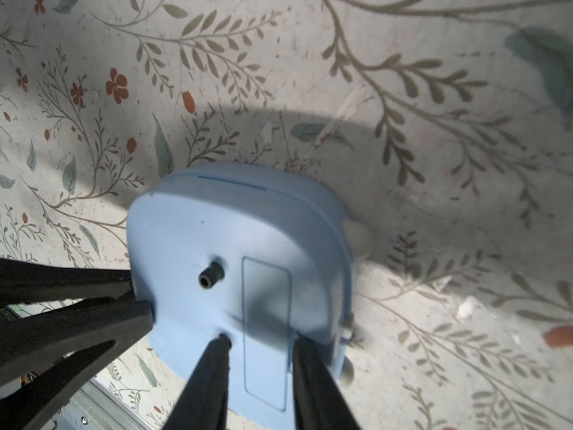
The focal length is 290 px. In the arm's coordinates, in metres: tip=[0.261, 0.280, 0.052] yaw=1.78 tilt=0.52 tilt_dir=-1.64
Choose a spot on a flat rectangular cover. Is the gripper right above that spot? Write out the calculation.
Flat rectangular cover: at (267, 316)
Where the gripper would land: (271, 342)
Offset right in the image ≈ -0.002 m
Offset up in the image ≈ 0.010 m
Image right, in the arm's axes = (cos(yaw), sin(yaw)) = (cos(1.78), sin(1.78)) = (-0.208, 0.978)
Image up, in the arm's axes = (-sin(yaw), cos(yaw)) = (-0.978, -0.208)
Move = offset right * image right + offset up * image up = -0.002 * (-0.208, 0.978) + 0.010 * (-0.978, -0.208) = (-0.009, -0.004) m
Target = tip + move = (0.261, 0.280) + (-0.009, -0.004) = (0.252, 0.276) m
Length of the move = sqrt((-0.009)^2 + (-0.004)^2) = 0.010 m
Lined up (within 0.02 m)? 0.010 < 0.02, so yes
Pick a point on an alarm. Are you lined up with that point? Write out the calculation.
Alarm: at (241, 241)
Where the gripper would land: (271, 342)
Offset right in the image ≈ -0.011 m
Offset up in the image ≈ 0.034 m
Image right, in the arm's axes = (cos(yaw), sin(yaw)) = (cos(1.78), sin(1.78)) = (-0.208, 0.978)
Image up, in the arm's axes = (-sin(yaw), cos(yaw)) = (-0.978, -0.208)
Move = offset right * image right + offset up * image up = -0.011 * (-0.208, 0.978) + 0.034 * (-0.978, -0.208) = (-0.031, -0.018) m
Target = tip + move = (0.261, 0.280) + (-0.031, -0.018) = (0.230, 0.262) m
Length of the move = sqrt((-0.031)^2 + (-0.018)^2) = 0.036 m
Lined up (within 0.02 m)? 0.036 >= 0.02, so no
